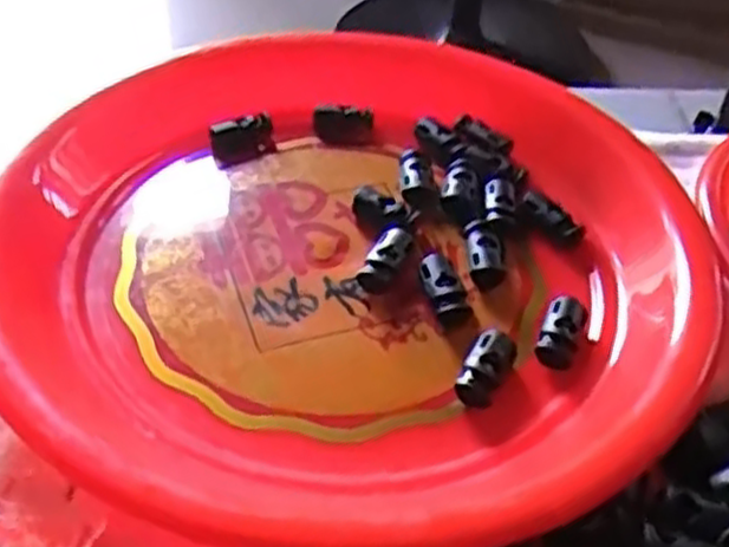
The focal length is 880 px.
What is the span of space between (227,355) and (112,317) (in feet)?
0.150

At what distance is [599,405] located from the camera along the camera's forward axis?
0.931ft

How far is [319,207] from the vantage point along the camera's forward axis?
354mm

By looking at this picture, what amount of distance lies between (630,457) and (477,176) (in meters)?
0.144

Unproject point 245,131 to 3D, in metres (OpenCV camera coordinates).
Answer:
(-0.052, -0.062, 0.384)

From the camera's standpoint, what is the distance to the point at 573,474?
0.252m

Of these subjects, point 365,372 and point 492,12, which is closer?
point 365,372

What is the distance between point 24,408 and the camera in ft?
0.822

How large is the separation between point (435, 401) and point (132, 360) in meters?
0.102

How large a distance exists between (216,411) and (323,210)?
0.101 metres

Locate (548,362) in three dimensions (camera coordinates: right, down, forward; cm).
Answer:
(6.3, 3.0, 30.3)

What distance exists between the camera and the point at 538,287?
12.94 inches

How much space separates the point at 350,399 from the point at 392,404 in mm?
14

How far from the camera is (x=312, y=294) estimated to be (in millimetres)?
319

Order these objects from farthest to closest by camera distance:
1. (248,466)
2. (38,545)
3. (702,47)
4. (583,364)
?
(702,47)
(583,364)
(248,466)
(38,545)

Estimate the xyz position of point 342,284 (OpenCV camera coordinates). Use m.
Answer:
(-0.008, 0.004, 0.323)

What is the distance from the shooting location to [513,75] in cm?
38.5

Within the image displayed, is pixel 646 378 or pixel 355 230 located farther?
pixel 355 230

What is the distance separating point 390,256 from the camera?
0.325 meters

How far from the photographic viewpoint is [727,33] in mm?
1492

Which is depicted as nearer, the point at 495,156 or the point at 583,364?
the point at 583,364

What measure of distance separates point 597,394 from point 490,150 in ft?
0.412

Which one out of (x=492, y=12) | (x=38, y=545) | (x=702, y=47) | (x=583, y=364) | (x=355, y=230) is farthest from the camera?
(x=702, y=47)
